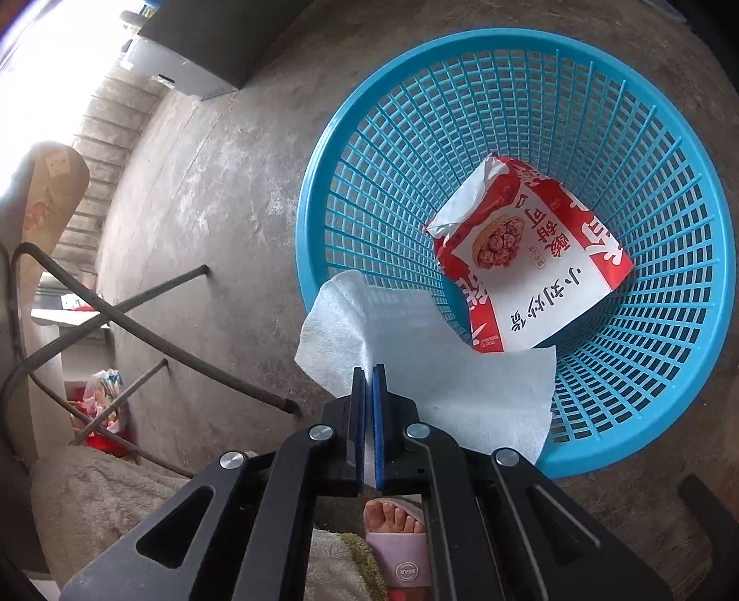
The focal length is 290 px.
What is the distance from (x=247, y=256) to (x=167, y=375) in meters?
0.496

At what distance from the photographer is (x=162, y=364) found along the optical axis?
653mm

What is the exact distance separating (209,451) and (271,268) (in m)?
0.492

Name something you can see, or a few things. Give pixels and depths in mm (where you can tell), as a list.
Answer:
- red-and-white carton (532, 260): 236 mm
- white tissue (430, 367)
- blue basket (686, 194)

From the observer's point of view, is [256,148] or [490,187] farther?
[256,148]

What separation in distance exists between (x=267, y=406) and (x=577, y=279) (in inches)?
19.47

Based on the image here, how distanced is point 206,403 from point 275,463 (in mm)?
649

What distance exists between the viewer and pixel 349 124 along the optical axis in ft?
0.519

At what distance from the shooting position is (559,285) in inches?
8.05

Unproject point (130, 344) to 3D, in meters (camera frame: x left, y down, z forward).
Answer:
(0.924, 0.166, 0.820)

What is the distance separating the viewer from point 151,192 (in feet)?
2.902

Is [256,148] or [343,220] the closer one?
[343,220]

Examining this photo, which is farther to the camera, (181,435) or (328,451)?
(181,435)

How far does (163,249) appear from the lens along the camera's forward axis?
72.8cm

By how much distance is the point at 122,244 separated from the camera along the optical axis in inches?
41.23

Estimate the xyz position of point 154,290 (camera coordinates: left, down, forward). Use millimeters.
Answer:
(371, -19, 394)

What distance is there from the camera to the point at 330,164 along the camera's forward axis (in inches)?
6.46

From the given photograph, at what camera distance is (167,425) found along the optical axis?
2.209 feet
